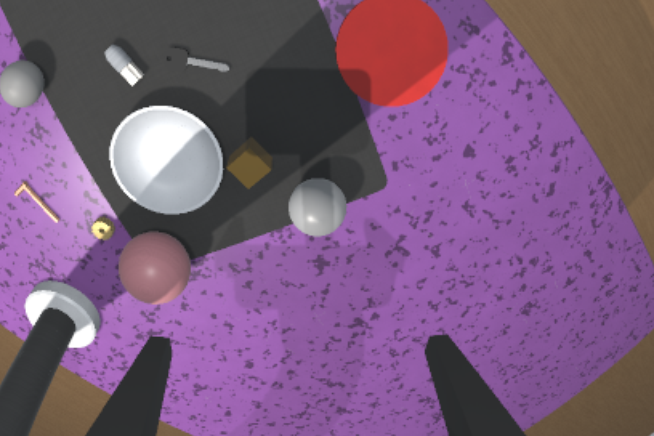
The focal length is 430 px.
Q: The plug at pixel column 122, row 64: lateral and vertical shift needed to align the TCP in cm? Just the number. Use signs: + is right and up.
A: [-12.5, 4.1]
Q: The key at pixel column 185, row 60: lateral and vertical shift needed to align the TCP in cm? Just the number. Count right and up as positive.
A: [-7.7, 4.1]
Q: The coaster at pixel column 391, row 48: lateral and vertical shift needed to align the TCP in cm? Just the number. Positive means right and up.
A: [8.3, 5.2]
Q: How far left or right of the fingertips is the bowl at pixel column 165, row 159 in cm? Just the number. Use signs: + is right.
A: -9.9
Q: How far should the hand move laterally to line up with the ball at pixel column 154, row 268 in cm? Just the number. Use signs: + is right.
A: -10.5
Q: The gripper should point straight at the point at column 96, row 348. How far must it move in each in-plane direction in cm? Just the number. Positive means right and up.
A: [-22.3, -29.7]
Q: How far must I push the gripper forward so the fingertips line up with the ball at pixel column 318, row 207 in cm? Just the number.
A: 19.9
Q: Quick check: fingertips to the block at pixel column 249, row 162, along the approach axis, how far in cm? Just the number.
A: 21.9
